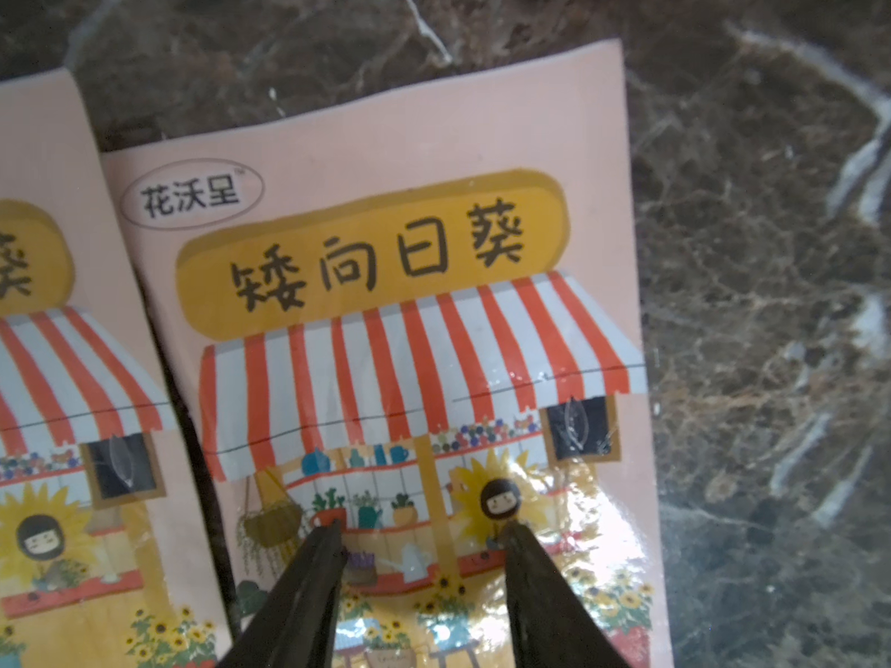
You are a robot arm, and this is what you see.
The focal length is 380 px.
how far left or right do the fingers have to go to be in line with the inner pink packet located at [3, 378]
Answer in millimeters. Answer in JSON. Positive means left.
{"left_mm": 96}

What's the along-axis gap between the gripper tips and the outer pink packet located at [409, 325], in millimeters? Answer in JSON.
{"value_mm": 19}

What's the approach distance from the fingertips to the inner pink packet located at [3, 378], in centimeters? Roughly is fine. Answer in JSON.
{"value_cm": 1}

